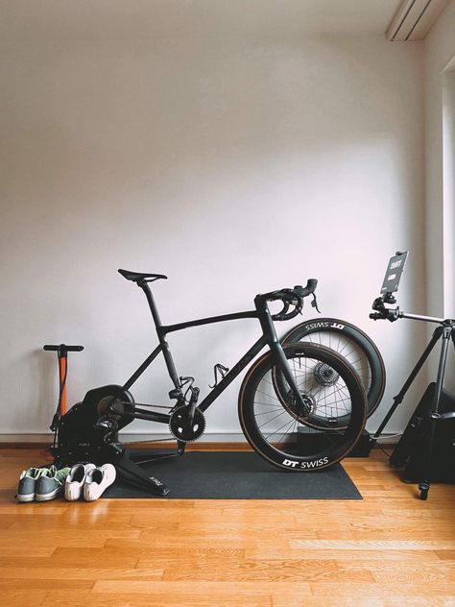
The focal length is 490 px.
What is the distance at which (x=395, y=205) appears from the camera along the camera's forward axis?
3131 mm

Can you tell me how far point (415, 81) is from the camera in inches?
123

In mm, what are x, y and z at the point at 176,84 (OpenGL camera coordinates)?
(-329, 1398, -3164)

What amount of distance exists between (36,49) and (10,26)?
0.21 meters

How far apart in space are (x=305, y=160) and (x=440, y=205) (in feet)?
2.79

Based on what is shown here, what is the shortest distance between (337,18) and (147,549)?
9.89 feet

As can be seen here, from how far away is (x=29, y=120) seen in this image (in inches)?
126

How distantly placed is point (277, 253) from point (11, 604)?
2270mm

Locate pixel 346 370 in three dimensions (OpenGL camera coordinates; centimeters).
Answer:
(63, -35, -262)

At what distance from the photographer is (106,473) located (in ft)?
7.99

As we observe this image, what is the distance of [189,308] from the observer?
3.15 m

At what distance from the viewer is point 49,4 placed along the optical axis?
2.80 metres

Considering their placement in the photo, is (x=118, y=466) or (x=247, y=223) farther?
(x=247, y=223)

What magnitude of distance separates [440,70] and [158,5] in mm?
1655

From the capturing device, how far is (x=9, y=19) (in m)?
2.95

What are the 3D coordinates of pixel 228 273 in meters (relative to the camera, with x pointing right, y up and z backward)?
(0.01, 0.19, -3.15)

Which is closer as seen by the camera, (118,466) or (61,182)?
(118,466)

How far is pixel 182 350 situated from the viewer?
10.3 feet

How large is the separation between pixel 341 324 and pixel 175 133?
1.59 metres

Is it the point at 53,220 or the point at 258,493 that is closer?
the point at 258,493

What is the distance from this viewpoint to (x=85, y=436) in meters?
2.66
